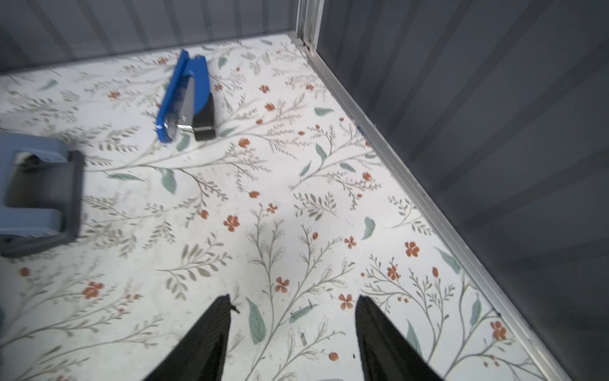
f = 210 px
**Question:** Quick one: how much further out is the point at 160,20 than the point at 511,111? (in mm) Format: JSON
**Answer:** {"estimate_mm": 159}

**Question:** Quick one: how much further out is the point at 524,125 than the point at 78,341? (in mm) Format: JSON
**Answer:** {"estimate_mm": 40}

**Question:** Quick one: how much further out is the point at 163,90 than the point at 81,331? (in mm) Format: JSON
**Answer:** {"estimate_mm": 145}

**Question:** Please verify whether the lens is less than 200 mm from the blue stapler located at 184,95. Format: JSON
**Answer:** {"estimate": false}

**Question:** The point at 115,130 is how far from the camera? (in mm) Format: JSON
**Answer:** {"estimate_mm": 271}

